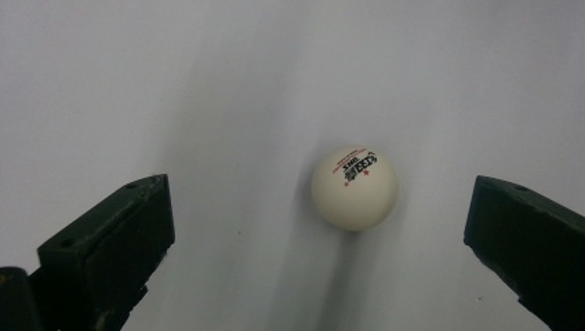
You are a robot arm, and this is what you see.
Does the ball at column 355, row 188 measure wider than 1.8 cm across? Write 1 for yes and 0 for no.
1
